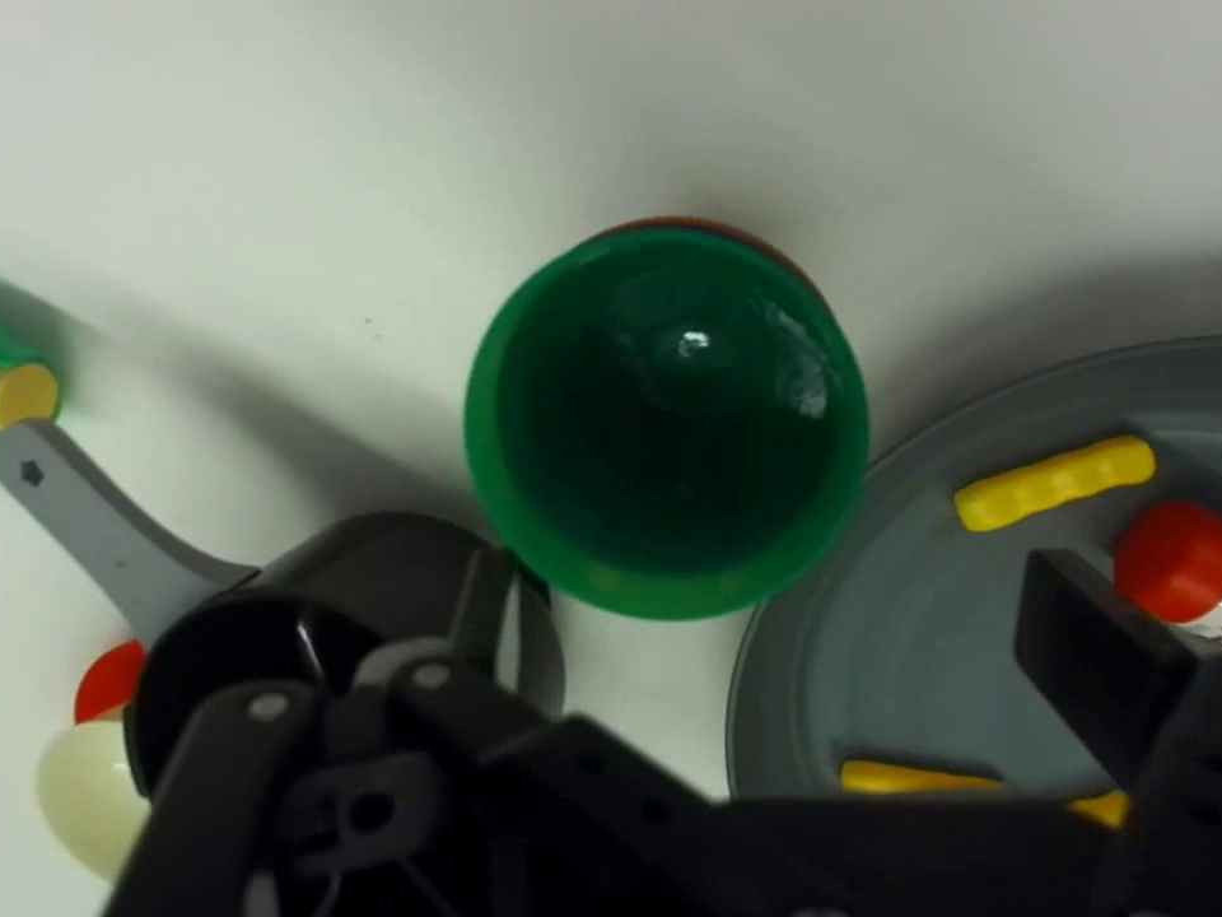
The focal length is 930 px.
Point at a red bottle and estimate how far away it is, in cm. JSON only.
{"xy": [1216, 583], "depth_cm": 24.7}
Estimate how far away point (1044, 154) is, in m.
0.256
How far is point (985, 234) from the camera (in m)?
0.265
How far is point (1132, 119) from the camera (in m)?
0.249
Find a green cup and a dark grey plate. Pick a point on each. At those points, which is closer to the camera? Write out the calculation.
Green cup: pixel (666, 403), depth ~ 26.3 cm
Dark grey plate: pixel (876, 676), depth ~ 30.8 cm
Depths: 26.3 < 30.8
Answer: green cup
